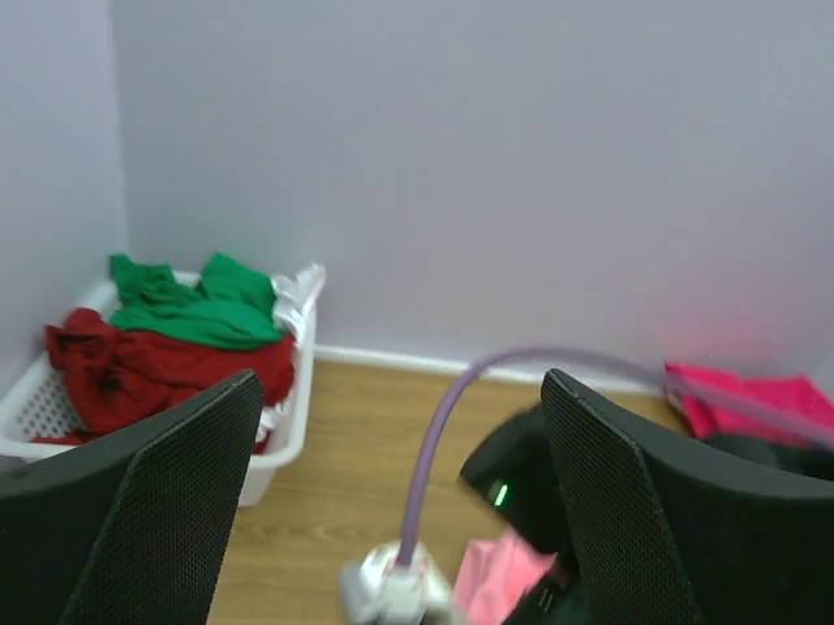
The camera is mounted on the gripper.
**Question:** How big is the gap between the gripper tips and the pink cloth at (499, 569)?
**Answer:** 446 millimetres

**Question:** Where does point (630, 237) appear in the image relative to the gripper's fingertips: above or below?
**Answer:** above

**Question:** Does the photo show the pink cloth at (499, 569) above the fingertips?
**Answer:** no

